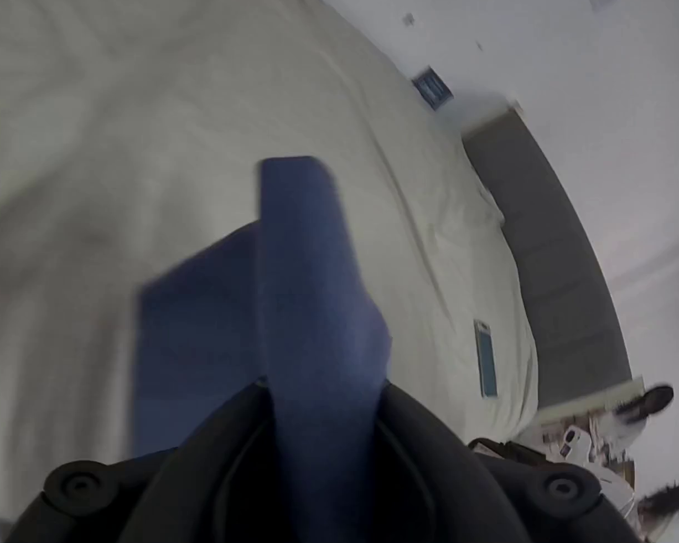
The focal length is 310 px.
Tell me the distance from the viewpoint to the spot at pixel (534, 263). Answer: The camera is 87.8 cm from the spot at pixel (534, 263).
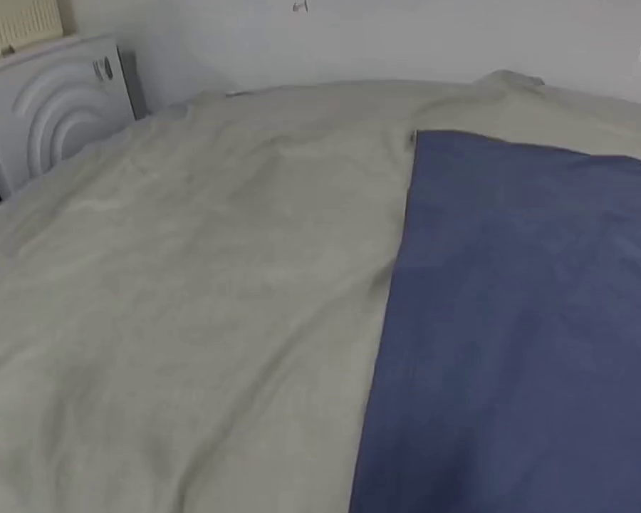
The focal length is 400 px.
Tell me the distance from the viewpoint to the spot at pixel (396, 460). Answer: The camera is 15.3 cm from the spot at pixel (396, 460).
